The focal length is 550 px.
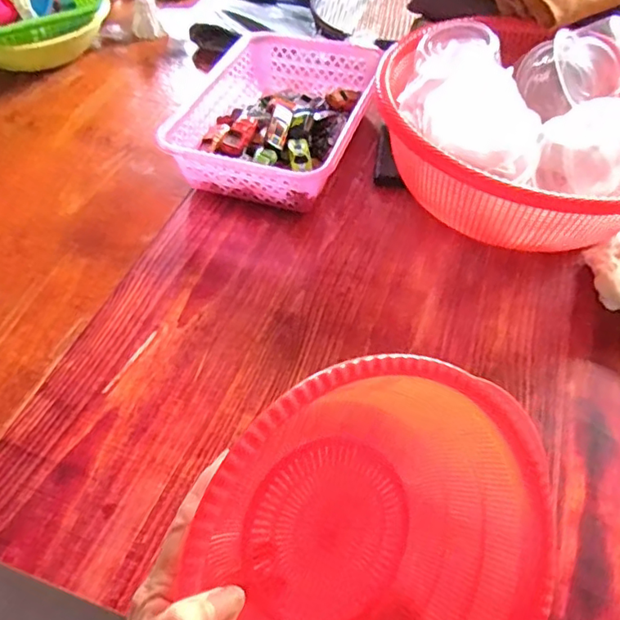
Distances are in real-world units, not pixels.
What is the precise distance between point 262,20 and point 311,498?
864mm

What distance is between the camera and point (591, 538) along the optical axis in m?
0.419

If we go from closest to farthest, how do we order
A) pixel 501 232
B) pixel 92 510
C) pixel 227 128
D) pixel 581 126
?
pixel 92 510, pixel 581 126, pixel 501 232, pixel 227 128

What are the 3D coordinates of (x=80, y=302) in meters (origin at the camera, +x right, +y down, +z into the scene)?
(-0.239, -0.008, 0.574)

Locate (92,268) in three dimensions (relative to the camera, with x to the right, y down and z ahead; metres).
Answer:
(-0.239, -0.045, 0.603)

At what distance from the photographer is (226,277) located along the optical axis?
595 millimetres

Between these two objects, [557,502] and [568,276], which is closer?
[557,502]

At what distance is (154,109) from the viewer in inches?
31.85

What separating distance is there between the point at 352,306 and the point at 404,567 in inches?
10.17

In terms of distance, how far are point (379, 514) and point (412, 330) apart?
20.6 cm

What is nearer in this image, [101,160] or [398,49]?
[398,49]

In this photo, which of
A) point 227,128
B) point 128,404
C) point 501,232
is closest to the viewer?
point 128,404

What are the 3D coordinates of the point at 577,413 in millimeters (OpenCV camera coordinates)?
(235, 91, 485)

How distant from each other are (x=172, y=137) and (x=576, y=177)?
45.2cm

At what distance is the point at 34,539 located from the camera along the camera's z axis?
1.389ft

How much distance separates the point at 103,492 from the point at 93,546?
0.138 ft

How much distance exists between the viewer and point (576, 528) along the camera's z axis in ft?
1.395

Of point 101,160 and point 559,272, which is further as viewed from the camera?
point 101,160

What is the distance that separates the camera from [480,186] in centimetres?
57.2

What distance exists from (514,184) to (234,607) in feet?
1.549

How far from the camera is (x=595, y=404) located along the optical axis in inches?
19.34

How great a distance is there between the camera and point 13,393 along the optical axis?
508 millimetres

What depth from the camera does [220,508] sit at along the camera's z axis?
0.266 m
